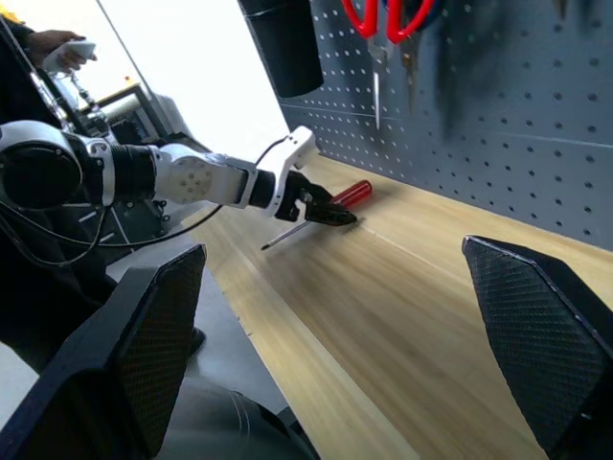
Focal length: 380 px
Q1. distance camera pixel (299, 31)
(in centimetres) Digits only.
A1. 42.5

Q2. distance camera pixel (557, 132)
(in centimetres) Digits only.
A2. 30.2

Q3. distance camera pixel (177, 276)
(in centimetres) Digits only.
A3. 8.3

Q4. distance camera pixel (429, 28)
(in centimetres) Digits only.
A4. 34.7

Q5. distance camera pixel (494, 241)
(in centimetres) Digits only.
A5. 9.2

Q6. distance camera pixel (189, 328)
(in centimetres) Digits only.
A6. 8.8

